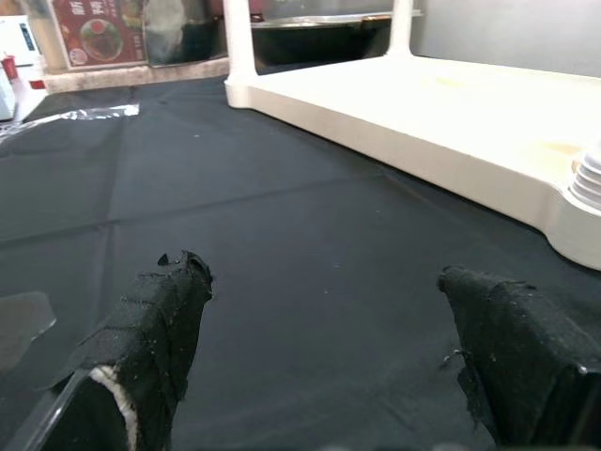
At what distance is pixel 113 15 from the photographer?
863mm

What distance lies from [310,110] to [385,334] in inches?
12.46

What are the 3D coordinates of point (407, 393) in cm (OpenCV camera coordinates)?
(4.1, 6.7, 15.2)

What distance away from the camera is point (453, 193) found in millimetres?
303

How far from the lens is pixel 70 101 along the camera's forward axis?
0.619 metres

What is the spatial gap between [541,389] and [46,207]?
346mm

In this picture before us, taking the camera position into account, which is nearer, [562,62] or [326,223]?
[326,223]

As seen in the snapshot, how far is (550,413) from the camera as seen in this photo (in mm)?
63

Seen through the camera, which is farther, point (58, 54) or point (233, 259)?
point (58, 54)

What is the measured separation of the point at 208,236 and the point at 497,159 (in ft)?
0.695

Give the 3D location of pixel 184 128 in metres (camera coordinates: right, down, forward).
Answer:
(-0.148, -0.120, 0.471)

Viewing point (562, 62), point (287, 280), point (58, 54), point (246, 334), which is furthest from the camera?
point (58, 54)

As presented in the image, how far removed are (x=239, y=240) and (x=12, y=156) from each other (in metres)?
0.317

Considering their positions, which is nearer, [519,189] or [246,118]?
[519,189]

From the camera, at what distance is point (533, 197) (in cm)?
25.6

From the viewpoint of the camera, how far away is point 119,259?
0.241 meters

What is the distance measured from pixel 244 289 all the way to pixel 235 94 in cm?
38.7

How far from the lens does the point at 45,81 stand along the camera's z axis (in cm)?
83.5

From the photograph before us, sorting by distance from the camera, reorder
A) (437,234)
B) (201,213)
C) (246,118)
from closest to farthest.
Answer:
(437,234) → (201,213) → (246,118)

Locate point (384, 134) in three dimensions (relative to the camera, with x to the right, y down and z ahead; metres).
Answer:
(0.073, -0.083, 0.352)

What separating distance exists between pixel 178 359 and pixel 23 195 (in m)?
0.329

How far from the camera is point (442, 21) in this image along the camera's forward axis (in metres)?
0.797

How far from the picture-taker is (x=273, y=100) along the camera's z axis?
0.492 meters
